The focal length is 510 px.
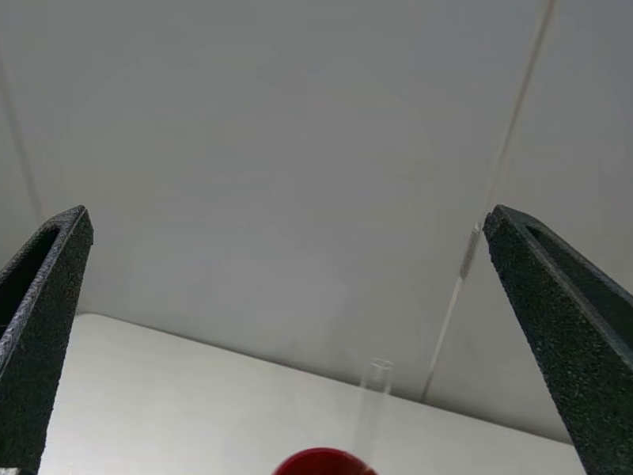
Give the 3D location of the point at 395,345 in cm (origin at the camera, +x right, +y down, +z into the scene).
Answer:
(7.2, 10.0, 48.9)

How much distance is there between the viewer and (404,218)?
0.41 m

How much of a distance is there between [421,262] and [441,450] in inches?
7.03

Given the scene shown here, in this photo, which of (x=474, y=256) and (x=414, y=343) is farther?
(x=414, y=343)

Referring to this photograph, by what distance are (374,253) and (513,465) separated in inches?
8.87

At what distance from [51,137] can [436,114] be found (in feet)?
1.11

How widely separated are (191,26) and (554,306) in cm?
33.9

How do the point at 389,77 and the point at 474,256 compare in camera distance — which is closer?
the point at 389,77

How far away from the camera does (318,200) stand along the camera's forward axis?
0.42 m

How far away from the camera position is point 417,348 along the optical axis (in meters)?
0.48

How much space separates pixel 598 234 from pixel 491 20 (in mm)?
168

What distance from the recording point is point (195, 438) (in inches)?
18.13

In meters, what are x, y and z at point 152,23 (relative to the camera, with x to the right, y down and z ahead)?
(-0.123, -0.161, 0.369)

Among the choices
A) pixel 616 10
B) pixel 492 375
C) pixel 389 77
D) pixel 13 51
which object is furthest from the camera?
pixel 492 375

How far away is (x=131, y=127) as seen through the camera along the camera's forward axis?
42.3 centimetres

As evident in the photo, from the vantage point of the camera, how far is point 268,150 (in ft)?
1.34

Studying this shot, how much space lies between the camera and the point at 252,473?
439 mm

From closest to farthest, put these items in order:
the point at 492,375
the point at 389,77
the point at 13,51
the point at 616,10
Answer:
the point at 616,10 → the point at 389,77 → the point at 13,51 → the point at 492,375

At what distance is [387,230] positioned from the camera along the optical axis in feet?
1.39

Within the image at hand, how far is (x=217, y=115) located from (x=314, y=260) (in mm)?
151

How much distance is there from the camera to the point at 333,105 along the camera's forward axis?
37.7cm

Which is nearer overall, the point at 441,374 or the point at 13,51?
the point at 13,51

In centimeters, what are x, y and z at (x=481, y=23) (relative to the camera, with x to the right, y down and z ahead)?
(10.1, -13.3, 33.0)
